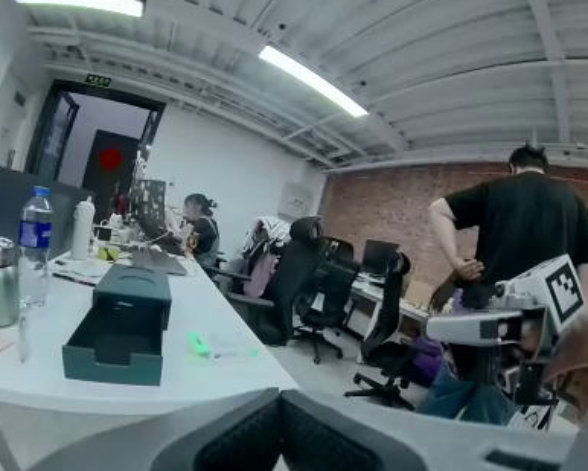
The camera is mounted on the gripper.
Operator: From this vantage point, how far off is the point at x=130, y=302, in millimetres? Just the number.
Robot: 353
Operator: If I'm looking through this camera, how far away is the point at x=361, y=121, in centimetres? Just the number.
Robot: 284
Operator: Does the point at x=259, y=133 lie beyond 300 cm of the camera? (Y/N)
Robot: Y
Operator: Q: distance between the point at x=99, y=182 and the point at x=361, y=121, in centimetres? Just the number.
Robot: 394
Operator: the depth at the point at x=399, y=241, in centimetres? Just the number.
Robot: 290
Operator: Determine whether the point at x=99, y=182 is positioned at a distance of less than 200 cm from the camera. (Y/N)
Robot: N
